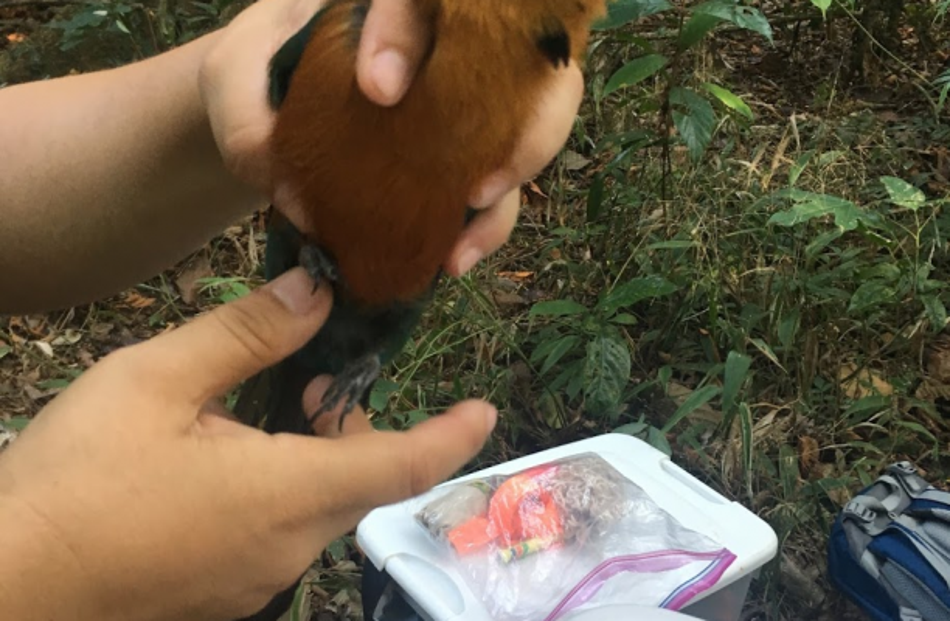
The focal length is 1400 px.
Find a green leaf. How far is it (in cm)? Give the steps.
Location: (818, 210)
Edges: (773, 215), (873, 216)
Size in the image = √((873 - 773)² + (216 - 215)²) = 100 px
Actual size ≈ 12.0 cm
Depth = focal length · actual size / size in the image = 1400 · 12.0 / 100 = 168.0 cm
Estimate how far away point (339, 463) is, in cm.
100.2
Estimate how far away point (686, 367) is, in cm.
183.5
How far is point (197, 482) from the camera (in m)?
0.970
